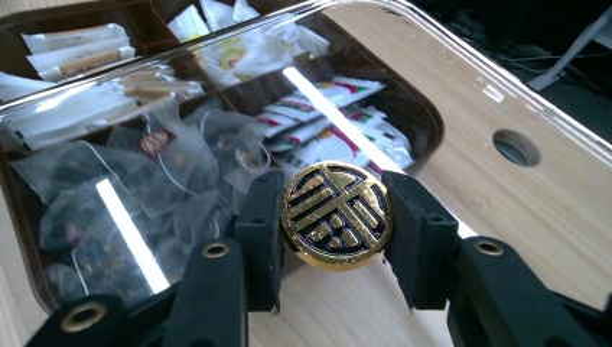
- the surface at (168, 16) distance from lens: 286 millimetres
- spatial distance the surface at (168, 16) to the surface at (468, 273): 319 millimetres
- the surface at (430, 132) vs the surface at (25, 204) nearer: The surface at (25, 204)
